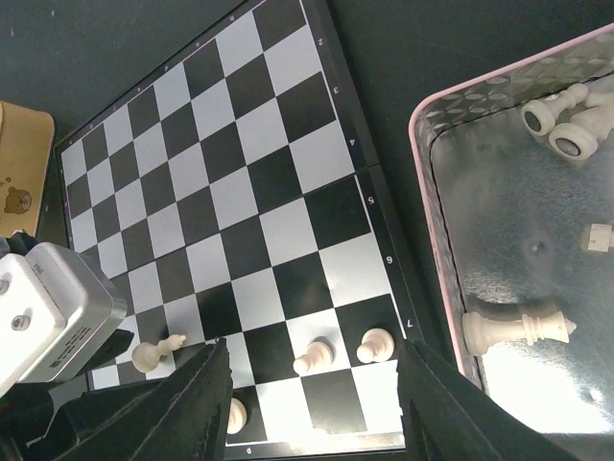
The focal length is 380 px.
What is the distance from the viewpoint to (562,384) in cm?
15.9

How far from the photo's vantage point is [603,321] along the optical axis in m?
0.154

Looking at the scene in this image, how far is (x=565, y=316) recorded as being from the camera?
0.525 ft

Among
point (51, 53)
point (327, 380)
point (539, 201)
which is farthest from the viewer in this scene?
point (51, 53)

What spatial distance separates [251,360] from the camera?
0.727 ft

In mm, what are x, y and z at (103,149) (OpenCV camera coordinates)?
(-163, -67, 304)

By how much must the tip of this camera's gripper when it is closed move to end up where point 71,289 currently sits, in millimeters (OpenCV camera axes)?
(-87, -12, 39)

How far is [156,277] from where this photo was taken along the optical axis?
0.265 m

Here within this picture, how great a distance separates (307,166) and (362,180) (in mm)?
34

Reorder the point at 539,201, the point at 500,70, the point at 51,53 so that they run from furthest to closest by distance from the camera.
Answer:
the point at 51,53
the point at 539,201
the point at 500,70

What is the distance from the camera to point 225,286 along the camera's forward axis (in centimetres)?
23.4

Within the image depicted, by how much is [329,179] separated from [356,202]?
20 mm

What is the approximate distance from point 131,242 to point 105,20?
0.714 ft

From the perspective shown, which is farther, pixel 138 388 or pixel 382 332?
pixel 138 388

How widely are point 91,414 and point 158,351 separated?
0.078m

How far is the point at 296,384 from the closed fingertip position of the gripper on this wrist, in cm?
12.2

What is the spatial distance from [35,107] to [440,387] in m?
0.476

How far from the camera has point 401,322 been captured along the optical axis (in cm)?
18.1

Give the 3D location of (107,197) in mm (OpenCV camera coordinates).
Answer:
(-156, -27, 298)

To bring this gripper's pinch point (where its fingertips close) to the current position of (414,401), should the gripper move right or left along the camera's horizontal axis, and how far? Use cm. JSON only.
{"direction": "right", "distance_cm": 2.1}

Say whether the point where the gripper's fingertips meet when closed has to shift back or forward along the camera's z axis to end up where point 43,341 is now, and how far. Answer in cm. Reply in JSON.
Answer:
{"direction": "forward", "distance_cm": 3.3}

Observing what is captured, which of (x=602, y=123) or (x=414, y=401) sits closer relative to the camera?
(x=414, y=401)

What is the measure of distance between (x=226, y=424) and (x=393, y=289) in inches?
4.48

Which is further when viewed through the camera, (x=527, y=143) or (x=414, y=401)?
(x=527, y=143)

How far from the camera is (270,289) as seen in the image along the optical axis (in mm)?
218

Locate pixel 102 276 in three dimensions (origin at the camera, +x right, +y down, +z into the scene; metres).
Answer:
(-0.084, 0.019, 0.156)

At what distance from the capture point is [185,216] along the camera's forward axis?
254 millimetres
